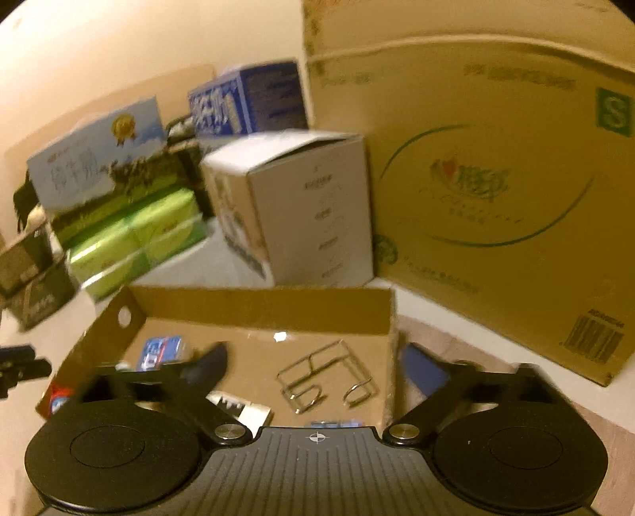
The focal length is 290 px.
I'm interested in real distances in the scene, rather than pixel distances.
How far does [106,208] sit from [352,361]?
0.492 meters

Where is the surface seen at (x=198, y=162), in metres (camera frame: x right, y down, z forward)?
(-0.236, -0.225, 0.532)

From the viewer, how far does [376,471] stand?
0.151ft

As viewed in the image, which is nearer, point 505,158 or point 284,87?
point 505,158

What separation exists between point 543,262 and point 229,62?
1.712m

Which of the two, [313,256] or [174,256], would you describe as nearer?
[313,256]

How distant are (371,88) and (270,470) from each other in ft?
0.954

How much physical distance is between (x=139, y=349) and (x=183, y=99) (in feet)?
5.229

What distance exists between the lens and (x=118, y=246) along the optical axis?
42.5 cm

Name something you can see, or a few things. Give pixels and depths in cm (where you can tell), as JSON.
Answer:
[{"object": "wire rack", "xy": [326, 377]}, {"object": "blue binder clip", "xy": [335, 424]}, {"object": "tray", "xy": [258, 306], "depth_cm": 30.2}]

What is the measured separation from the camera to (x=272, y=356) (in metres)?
0.296

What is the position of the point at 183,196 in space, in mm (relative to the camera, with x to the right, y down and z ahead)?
(-244, -143, 493)

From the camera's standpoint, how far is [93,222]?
1.397ft

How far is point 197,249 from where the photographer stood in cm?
51.1

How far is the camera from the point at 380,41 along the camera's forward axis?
201mm

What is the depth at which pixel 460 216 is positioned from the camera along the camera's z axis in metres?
0.241

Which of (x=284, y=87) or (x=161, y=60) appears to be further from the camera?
(x=161, y=60)

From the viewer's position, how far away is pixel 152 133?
438 mm
